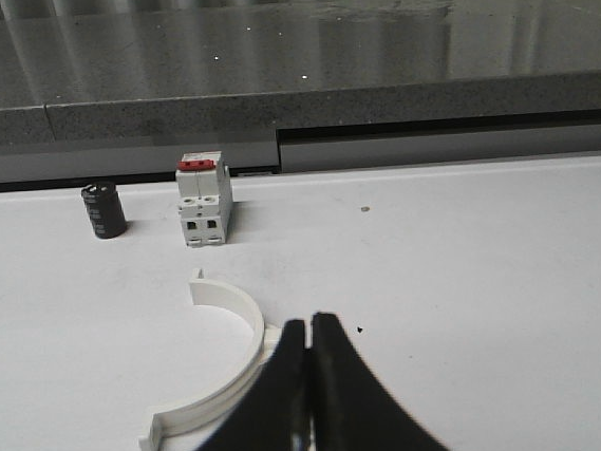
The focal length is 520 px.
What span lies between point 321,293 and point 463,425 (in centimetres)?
14.5

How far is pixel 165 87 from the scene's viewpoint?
22.02 inches

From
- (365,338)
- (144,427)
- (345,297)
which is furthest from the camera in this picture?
(345,297)

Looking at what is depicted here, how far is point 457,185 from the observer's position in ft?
1.760

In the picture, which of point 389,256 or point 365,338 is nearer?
point 365,338

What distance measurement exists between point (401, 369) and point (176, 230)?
0.261m

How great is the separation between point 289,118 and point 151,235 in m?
0.180

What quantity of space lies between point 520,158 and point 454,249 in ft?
0.668

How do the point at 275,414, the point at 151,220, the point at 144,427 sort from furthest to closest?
the point at 151,220
the point at 144,427
the point at 275,414

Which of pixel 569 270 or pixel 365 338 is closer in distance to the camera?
pixel 365 338

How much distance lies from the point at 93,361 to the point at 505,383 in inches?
10.56

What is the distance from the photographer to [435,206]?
1.649 feet

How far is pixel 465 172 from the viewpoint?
1.832 feet

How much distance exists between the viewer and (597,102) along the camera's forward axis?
528 mm

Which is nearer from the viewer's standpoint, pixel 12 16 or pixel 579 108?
pixel 579 108

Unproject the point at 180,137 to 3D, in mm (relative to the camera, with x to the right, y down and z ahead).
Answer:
(-127, -93, 551)

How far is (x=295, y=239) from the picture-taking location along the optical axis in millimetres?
472

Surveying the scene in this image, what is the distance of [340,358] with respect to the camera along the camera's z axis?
9.3 cm

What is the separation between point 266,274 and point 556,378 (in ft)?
0.725

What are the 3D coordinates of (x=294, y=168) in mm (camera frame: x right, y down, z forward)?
(-7, -66, 600)

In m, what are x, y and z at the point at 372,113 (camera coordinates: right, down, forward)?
(0.074, -0.115, 0.530)

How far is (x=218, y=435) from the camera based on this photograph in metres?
0.072

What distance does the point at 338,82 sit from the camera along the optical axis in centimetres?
53.5
